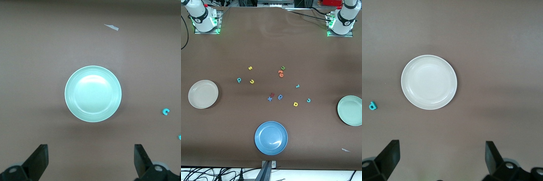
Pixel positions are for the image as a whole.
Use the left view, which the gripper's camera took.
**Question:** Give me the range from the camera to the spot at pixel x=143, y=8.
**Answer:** 20.3 inches

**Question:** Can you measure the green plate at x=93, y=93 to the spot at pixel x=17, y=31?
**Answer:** 13.4 inches

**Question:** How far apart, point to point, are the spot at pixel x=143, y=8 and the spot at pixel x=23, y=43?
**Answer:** 17.6 inches

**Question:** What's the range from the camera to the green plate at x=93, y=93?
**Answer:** 20.7 inches

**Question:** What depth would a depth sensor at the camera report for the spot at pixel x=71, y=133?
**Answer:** 21.4 inches

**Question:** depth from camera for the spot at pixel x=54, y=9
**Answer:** 20.5 inches

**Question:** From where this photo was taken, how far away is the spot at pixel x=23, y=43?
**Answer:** 20.8 inches

